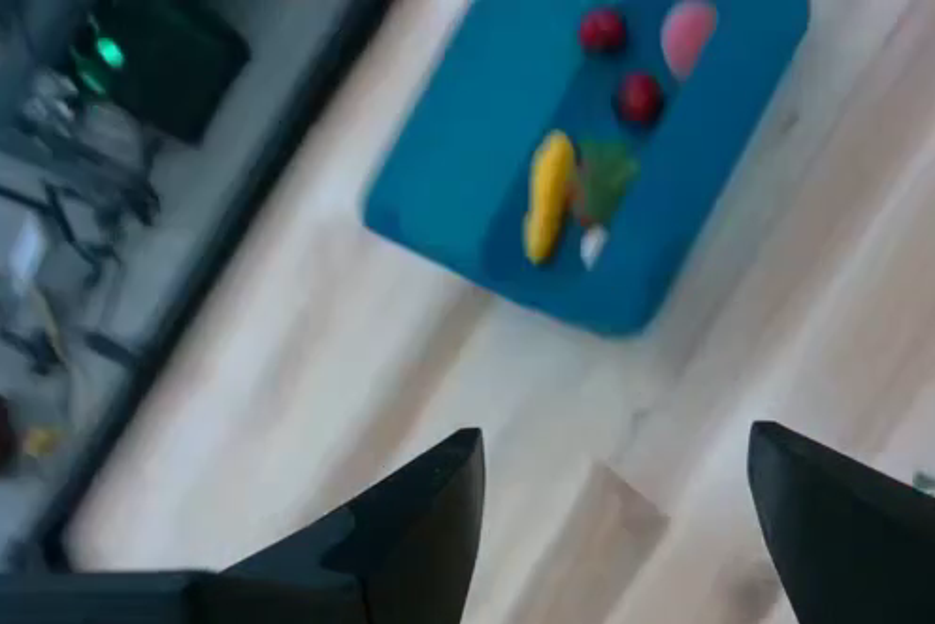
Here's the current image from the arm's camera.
### How far is the red strawberry-like berry located at (639, 95) from the end of the gripper fingers? Report lengths in cm. Answer in JSON.
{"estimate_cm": 20.6}

